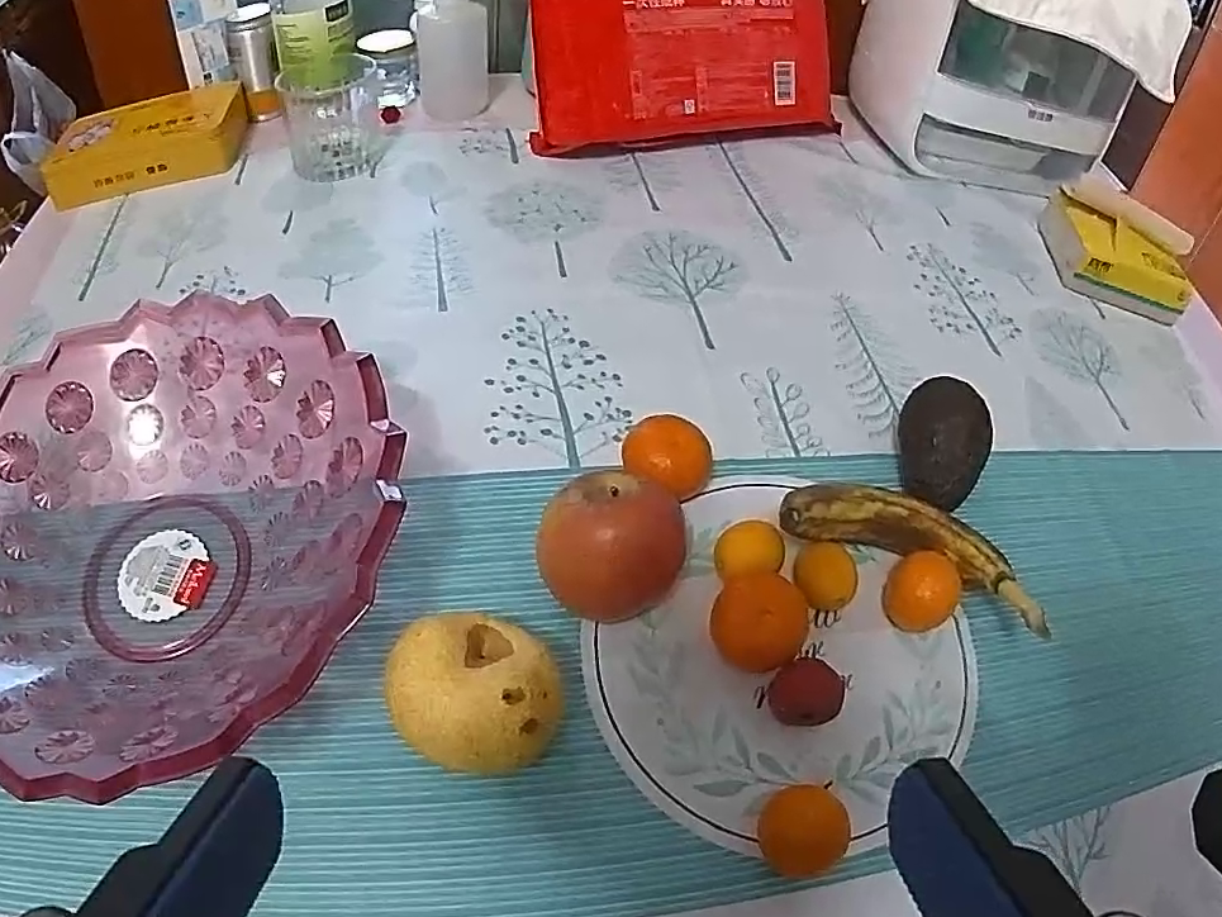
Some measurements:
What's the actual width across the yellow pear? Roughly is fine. 70 mm wide.
